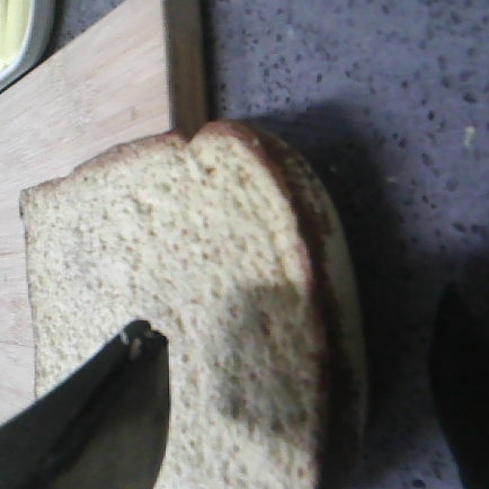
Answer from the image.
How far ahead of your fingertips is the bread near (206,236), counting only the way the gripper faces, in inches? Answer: 1.4
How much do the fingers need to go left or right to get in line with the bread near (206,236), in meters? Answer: 0.024 to the left
